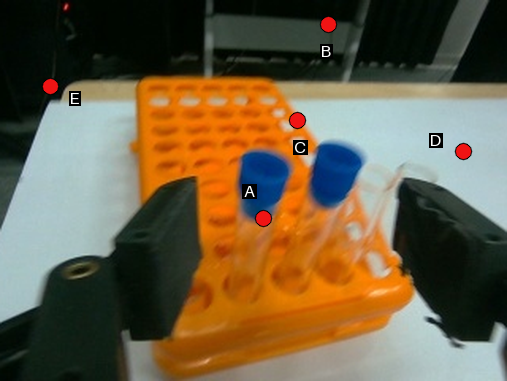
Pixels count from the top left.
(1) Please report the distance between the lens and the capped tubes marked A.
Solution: 0.114 meters
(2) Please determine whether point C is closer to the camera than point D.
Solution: yes
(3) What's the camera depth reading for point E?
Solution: 1.270 meters
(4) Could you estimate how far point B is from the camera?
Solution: 1.707 meters
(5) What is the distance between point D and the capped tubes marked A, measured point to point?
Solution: 0.345 meters
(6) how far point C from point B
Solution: 1.659 meters
